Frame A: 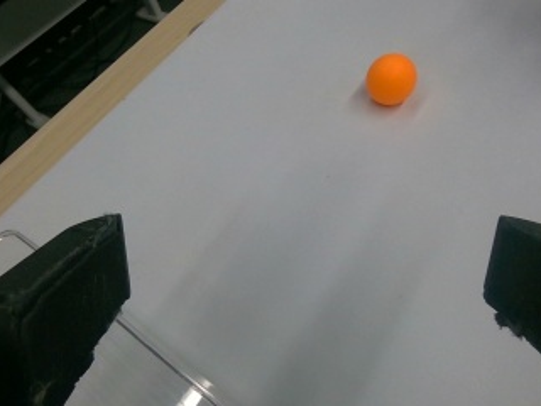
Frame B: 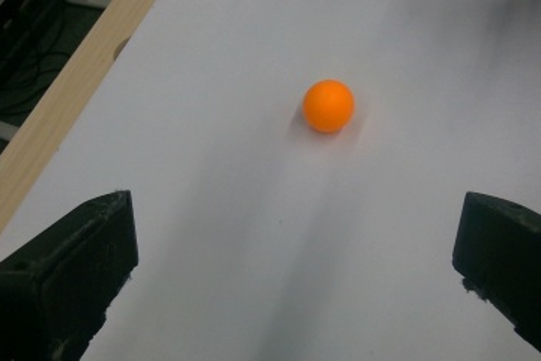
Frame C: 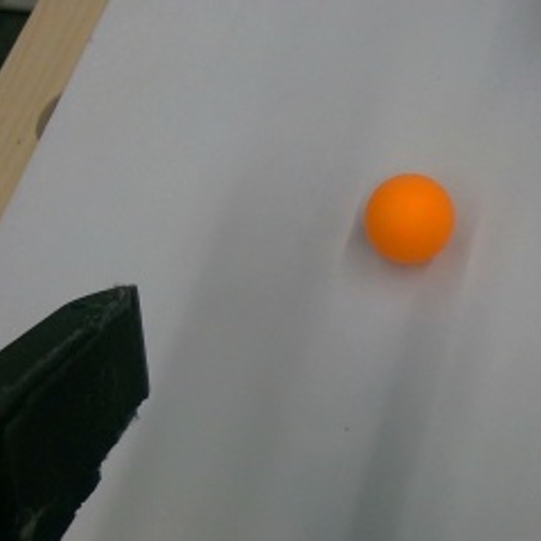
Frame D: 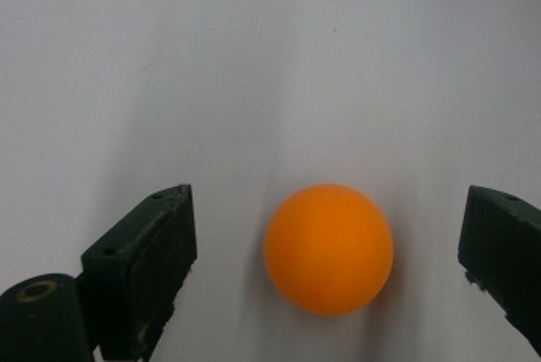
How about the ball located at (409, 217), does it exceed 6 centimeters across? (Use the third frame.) No
